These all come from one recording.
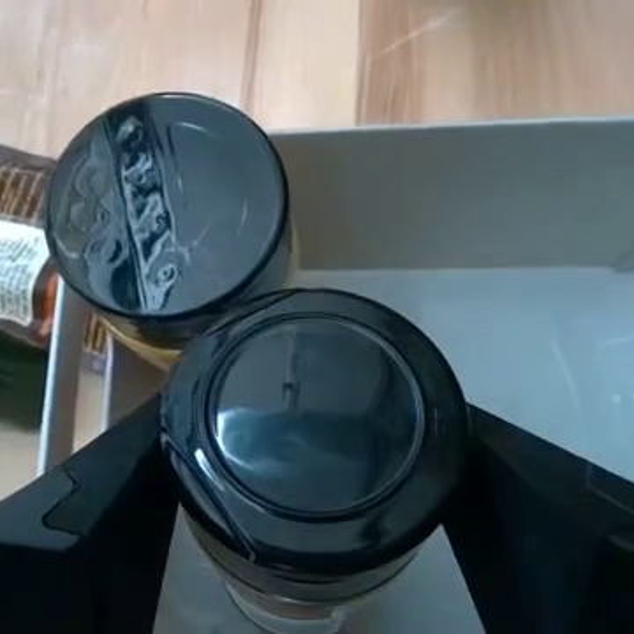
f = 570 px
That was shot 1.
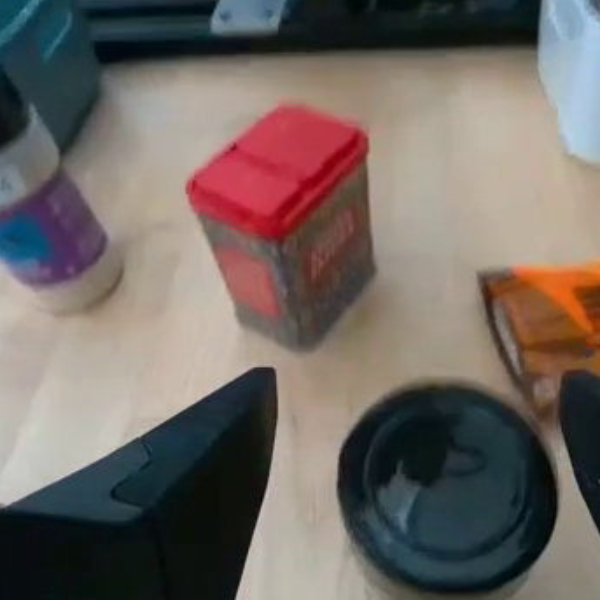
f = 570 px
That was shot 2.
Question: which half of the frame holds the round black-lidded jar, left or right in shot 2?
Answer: right

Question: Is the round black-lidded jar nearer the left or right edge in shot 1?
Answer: left

